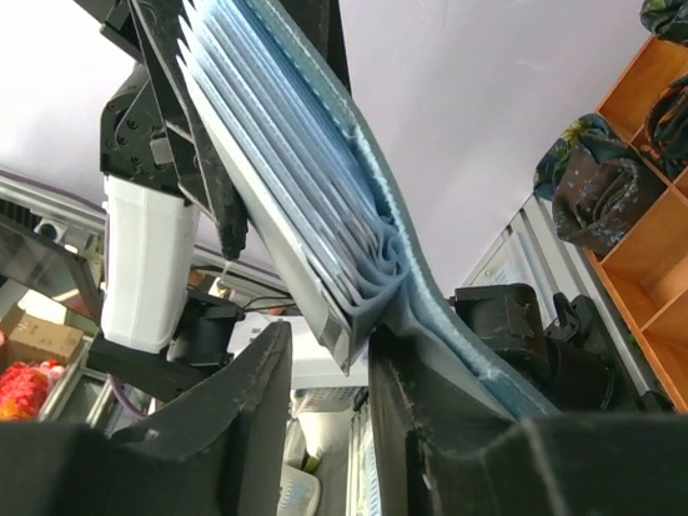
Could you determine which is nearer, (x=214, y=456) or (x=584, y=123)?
(x=214, y=456)

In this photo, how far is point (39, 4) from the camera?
58.9cm

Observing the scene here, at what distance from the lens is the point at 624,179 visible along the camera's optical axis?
46.5 cm

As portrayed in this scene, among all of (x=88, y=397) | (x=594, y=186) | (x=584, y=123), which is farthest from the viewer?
(x=88, y=397)

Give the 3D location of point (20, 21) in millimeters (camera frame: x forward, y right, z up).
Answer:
(600, -362, 264)

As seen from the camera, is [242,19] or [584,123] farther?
[584,123]

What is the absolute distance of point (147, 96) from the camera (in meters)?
0.273

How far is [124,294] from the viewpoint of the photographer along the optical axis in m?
0.396

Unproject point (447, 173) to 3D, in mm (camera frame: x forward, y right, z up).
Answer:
(700, 134, 109)

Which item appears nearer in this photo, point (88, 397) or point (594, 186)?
point (594, 186)

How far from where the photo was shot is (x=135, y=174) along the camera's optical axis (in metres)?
0.314

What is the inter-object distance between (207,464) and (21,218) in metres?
0.801

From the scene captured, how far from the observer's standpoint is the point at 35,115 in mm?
667

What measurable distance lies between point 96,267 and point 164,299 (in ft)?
0.943

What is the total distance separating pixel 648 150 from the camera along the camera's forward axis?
0.449 metres

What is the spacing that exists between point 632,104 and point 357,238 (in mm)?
532

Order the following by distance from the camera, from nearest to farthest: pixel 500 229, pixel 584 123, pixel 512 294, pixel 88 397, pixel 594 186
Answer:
pixel 512 294
pixel 594 186
pixel 584 123
pixel 500 229
pixel 88 397

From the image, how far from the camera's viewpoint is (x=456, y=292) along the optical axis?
0.440m

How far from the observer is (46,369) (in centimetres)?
385.3

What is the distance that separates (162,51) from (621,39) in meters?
0.594

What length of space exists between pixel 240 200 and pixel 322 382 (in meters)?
0.337

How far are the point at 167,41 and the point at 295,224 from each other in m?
0.078

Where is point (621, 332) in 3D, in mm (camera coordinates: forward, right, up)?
(475, 244, -66)
